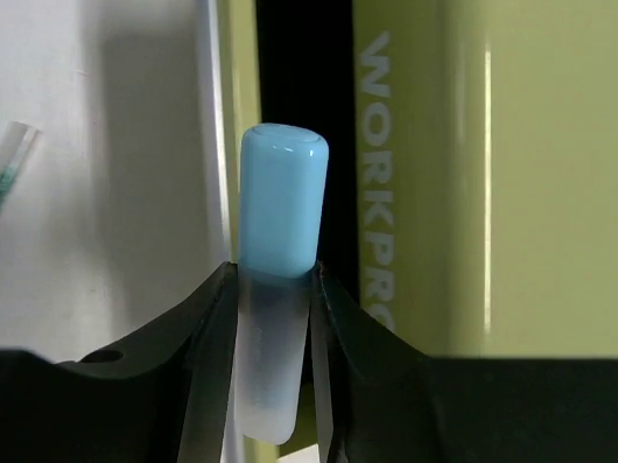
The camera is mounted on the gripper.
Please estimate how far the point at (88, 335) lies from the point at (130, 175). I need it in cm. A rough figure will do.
10
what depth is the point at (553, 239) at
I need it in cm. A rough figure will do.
18
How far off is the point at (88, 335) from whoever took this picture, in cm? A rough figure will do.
28
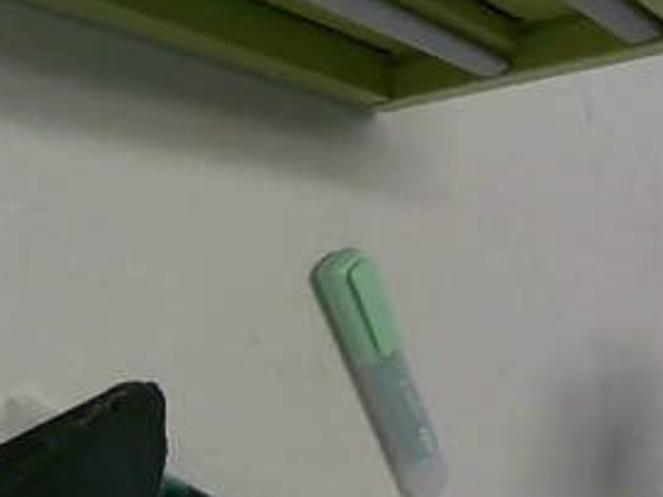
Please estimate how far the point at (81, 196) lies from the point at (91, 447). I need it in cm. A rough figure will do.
19
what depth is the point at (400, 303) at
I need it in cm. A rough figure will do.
43
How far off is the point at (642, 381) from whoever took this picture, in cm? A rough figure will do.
64
